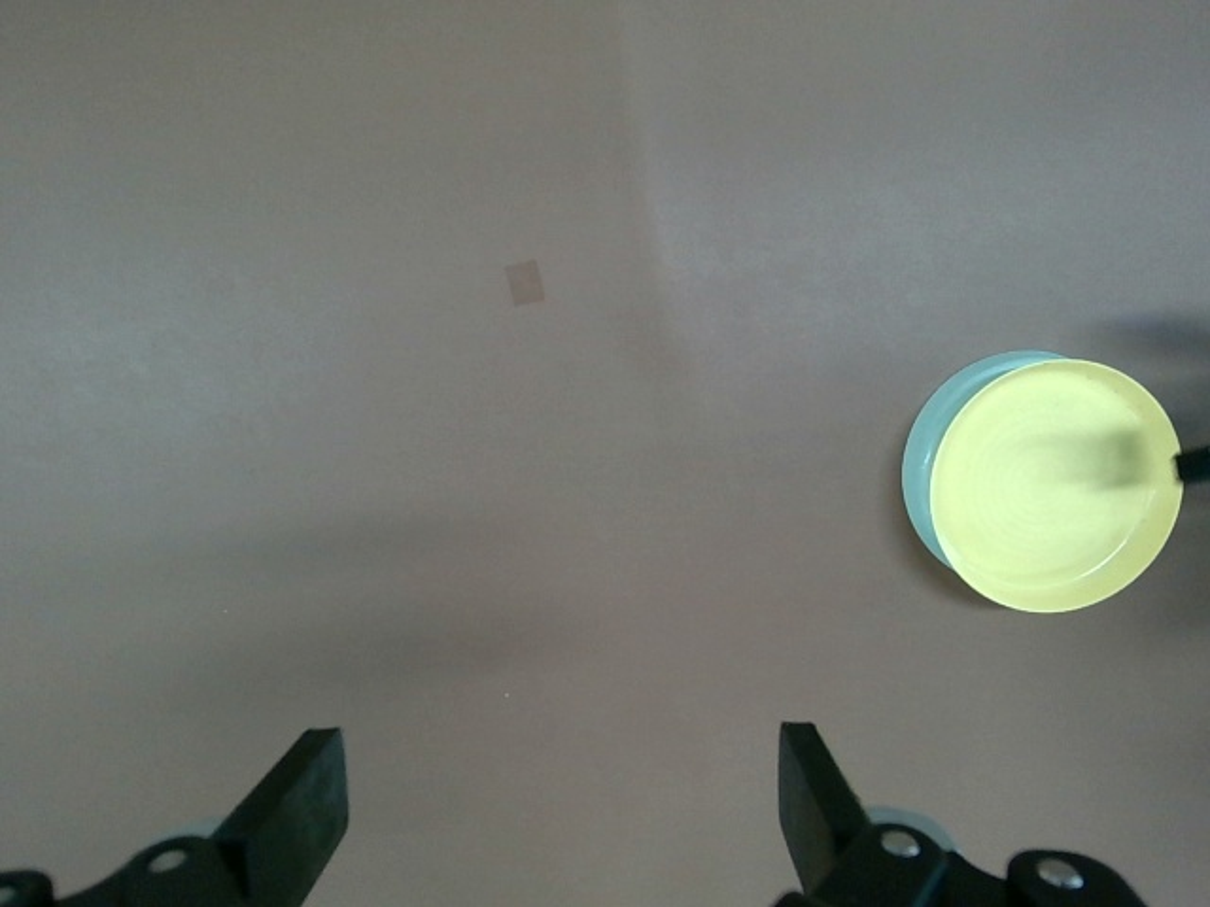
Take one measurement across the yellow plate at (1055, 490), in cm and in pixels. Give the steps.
Actual span ≈ 18.0 cm
Edges: (1055, 361), (1055, 611)
Span in pixels = 611 − 361 = 250 px
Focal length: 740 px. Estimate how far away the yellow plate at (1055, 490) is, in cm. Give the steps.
Depth = focal length × actual span ÷ span in pixels = 740 × 18.0 ÷ 250 = 53.3 cm
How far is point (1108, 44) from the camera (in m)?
0.524
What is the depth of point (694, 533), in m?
0.567
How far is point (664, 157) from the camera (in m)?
0.533
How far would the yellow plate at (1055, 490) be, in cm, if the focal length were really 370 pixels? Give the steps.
Depth = focal length × actual span ÷ span in pixels = 370 × 18.0 ÷ 250 = 26.6 cm
